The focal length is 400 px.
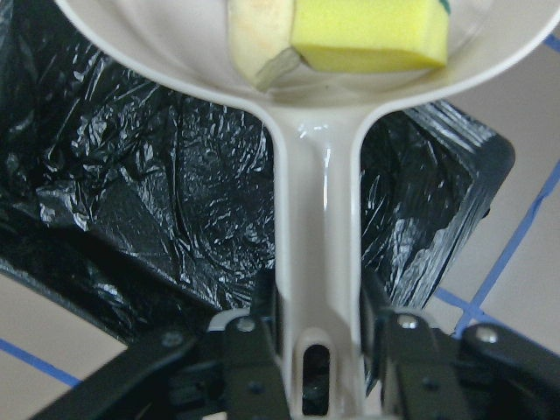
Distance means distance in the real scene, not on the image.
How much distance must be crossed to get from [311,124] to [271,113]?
0.015 m

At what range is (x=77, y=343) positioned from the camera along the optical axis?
367 millimetres

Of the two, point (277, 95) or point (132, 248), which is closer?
point (277, 95)

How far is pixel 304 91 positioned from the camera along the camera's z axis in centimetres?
17.6

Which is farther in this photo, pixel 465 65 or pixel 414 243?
pixel 414 243

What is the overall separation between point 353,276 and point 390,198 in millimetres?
168

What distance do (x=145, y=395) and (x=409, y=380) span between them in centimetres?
5.8

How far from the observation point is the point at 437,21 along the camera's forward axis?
160mm

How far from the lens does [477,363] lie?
0.333 feet

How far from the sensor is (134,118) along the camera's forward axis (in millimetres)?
309

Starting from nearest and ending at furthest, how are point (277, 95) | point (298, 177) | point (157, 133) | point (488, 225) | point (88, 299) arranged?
point (298, 177)
point (277, 95)
point (88, 299)
point (157, 133)
point (488, 225)

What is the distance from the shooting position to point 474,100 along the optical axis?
0.368 meters

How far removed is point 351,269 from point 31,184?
27.1 cm

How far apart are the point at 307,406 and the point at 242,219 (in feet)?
0.585

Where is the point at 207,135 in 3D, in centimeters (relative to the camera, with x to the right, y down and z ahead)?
(-5.8, -5.6, 30.9)

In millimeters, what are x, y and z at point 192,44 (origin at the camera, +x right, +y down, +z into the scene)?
(-41, -73, 179)

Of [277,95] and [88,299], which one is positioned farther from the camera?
[88,299]

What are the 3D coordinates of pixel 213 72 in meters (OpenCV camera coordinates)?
(-0.031, -0.061, 0.179)

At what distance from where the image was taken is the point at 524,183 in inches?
14.41

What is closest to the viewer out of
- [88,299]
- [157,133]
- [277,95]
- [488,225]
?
[277,95]

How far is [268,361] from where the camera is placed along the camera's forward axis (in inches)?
3.60

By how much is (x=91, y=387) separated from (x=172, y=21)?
15.1 cm

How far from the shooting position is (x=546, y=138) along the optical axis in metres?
0.367
